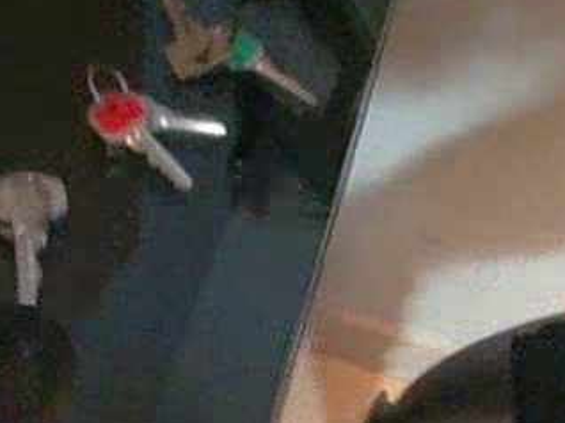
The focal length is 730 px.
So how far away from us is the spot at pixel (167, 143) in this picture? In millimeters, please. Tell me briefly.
275 millimeters, roughly.
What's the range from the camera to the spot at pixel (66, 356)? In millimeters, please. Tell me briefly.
Maybe 94 millimeters.
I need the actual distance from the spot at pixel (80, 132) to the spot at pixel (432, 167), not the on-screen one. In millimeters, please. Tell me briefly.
Around 440 millimeters.
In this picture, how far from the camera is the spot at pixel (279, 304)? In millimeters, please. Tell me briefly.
250 millimeters, roughly.
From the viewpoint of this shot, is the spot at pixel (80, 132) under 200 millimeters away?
No.
